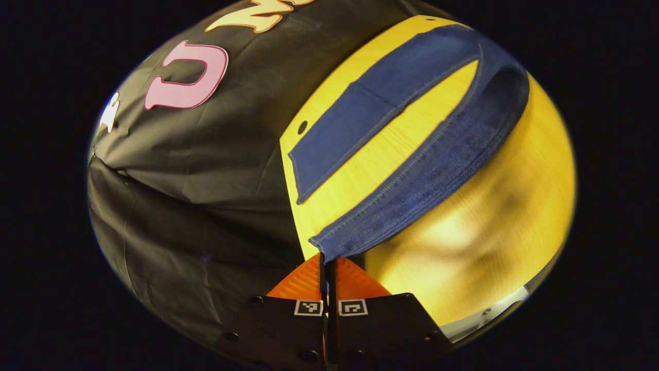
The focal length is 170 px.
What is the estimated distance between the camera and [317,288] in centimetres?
7.9

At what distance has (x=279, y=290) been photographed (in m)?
0.073

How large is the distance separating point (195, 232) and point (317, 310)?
1.537 ft

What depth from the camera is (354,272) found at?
3.89 inches

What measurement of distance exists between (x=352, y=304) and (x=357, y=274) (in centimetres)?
3.9

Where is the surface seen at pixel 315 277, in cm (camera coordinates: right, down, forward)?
(-0.9, 6.5, 9.2)

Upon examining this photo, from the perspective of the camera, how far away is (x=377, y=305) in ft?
0.178

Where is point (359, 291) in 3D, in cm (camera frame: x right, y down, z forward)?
(1.7, 6.5, 7.4)

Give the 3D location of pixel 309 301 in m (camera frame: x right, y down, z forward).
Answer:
(-0.009, 0.060, 0.060)

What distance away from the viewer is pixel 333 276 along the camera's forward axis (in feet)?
0.310

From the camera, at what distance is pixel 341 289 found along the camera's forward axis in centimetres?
7.7

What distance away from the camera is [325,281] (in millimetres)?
87

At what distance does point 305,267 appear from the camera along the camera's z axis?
107 mm

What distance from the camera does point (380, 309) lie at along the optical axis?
5.1 cm
